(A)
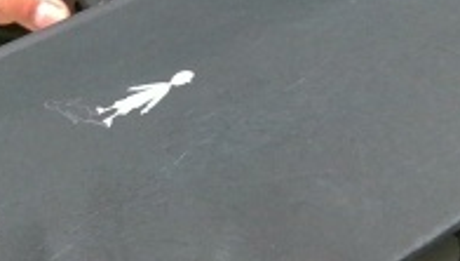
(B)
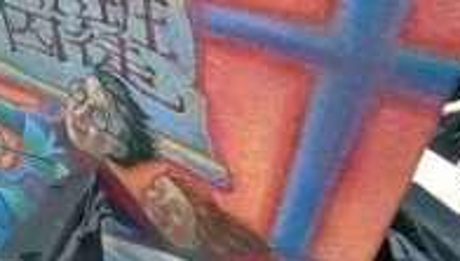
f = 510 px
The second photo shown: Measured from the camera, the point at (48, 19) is 9.8 cm away.
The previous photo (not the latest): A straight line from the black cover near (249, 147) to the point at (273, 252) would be 3.1 cm long.
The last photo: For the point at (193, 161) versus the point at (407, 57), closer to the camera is the point at (407, 57).
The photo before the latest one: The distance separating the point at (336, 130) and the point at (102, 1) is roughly 12.9 cm.
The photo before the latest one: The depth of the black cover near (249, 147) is 11.6 cm.
